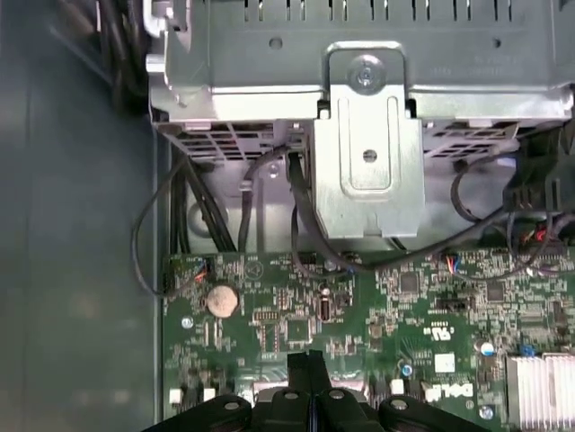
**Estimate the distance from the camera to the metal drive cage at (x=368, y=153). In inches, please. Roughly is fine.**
6

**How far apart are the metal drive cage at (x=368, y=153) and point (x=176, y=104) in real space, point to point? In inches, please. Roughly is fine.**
3

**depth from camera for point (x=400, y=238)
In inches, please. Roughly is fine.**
10

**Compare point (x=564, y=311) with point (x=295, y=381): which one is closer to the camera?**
point (x=295, y=381)

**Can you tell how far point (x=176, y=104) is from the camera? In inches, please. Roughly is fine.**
6

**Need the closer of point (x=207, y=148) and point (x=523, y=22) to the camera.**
point (x=523, y=22)

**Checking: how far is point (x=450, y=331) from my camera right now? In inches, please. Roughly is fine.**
9

